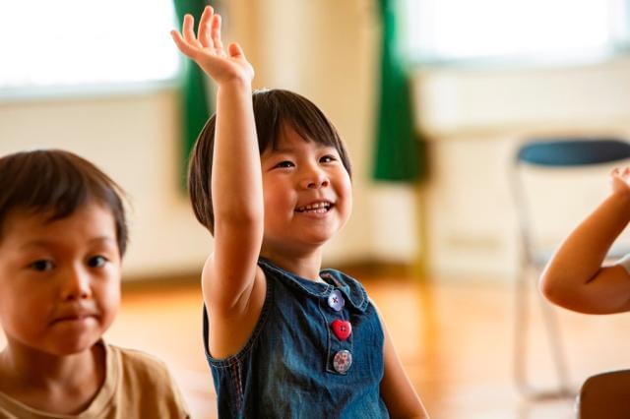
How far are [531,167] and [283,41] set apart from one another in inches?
90.5

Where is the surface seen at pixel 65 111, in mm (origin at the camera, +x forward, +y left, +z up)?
(10342, 1414, 555)

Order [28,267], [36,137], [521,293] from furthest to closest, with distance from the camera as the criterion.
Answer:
[36,137]
[521,293]
[28,267]

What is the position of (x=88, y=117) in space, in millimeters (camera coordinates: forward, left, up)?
(10418, 1296, 526)

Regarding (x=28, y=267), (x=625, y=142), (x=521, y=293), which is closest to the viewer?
(x=28, y=267)

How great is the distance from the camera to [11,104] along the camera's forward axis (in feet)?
33.2

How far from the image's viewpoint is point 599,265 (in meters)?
2.51

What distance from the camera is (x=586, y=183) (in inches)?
362

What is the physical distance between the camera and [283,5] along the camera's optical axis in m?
11.2

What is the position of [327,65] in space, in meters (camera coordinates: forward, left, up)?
(11.21, -0.08, 0.89)

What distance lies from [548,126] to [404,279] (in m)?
1.75

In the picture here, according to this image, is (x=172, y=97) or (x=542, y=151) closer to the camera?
(x=542, y=151)

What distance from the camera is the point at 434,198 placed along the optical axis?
1070 cm

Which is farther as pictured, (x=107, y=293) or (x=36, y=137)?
(x=36, y=137)

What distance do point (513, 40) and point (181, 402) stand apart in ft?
26.1

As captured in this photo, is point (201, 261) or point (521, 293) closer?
point (521, 293)

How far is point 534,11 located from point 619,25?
0.80 m

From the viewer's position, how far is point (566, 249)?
250 cm

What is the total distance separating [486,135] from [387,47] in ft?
2.98

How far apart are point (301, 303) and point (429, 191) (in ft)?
27.7

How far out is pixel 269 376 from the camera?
227 cm

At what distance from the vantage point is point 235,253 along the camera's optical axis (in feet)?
6.96

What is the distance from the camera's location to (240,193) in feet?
6.82
